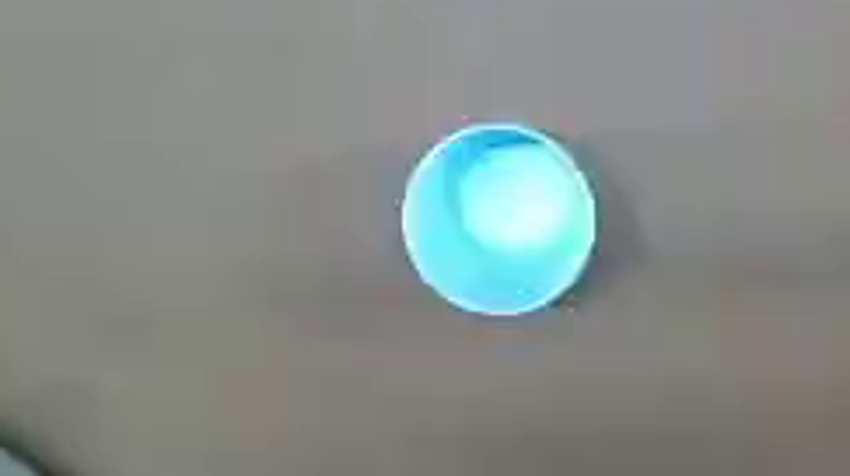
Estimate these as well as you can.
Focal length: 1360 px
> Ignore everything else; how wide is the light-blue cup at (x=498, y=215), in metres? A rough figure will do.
0.08 m.
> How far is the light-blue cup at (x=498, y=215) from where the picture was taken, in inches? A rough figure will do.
24 in.
